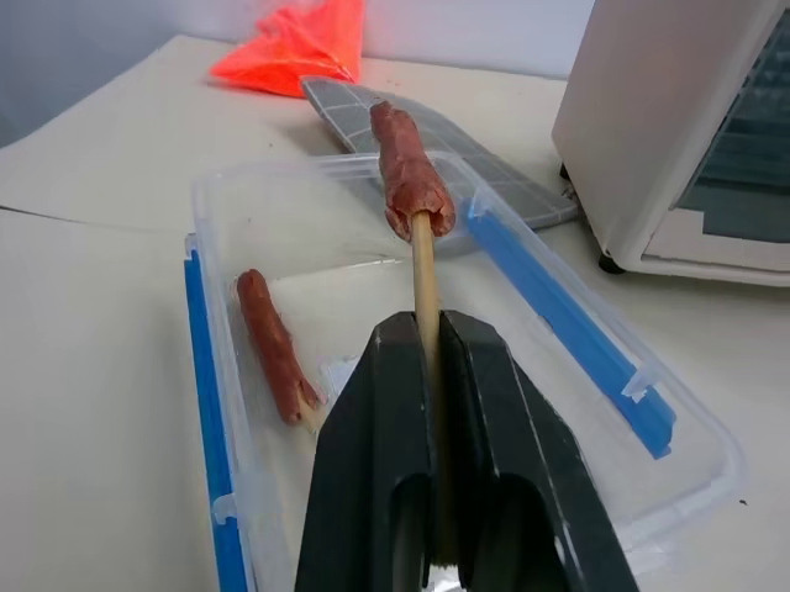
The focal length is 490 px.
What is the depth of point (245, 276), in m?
0.227
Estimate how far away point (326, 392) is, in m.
0.204
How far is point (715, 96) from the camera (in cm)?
21.2
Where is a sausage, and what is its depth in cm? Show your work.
Location: (289, 385)
Edges: (257, 353), (290, 339)
Apparent size = √((290 - 257)² + (353 - 339)²) = 36 px
True size ≈ 1.5 cm
Depth = focal length · true size / apparent size = 490 · 1.5 / 36 = 20.4 cm
